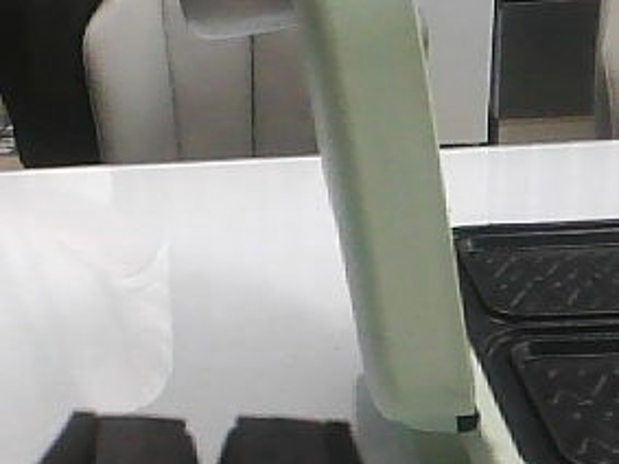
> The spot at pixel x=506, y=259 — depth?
~55.8 cm
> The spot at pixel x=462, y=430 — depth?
~37.7 cm
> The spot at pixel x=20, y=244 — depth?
~75.9 cm
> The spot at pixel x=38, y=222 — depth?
~80.4 cm
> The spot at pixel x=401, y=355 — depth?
~33.3 cm
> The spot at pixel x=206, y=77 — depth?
~161.2 cm
